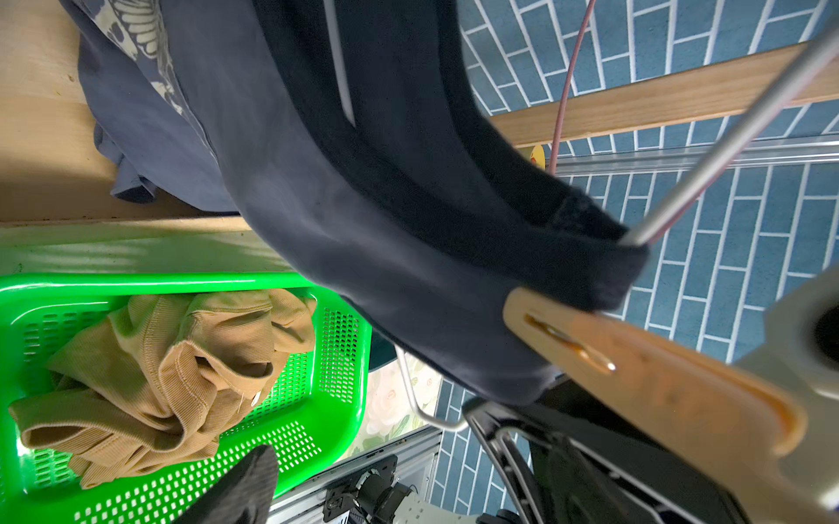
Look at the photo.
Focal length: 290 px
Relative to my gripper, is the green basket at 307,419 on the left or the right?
Left.

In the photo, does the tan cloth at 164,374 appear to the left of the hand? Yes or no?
Yes.

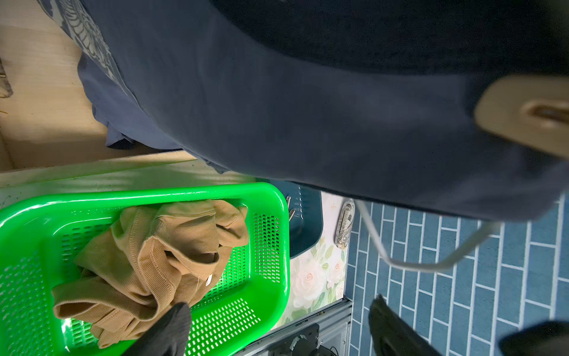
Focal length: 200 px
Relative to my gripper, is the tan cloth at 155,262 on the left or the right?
Left.

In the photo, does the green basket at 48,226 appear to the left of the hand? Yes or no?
Yes.

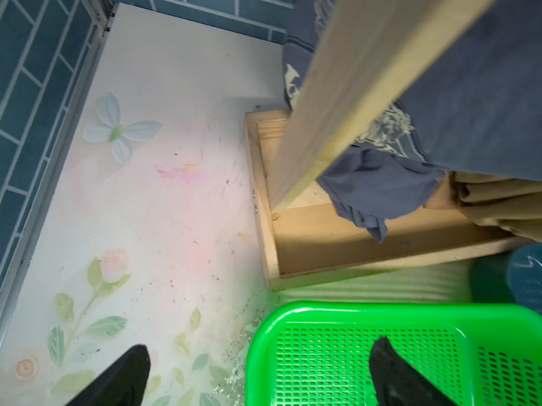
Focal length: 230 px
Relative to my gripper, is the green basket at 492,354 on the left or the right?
Right.

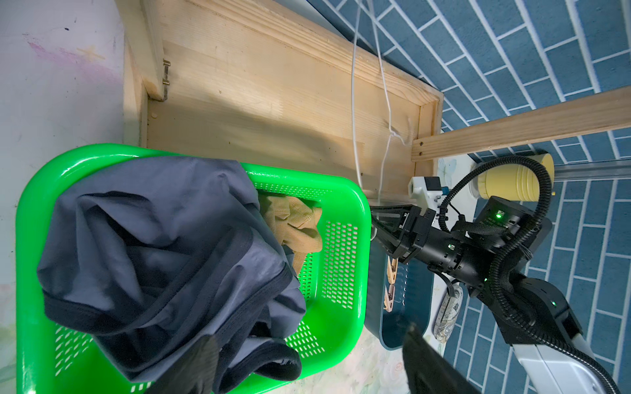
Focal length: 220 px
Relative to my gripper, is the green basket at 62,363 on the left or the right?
Left.

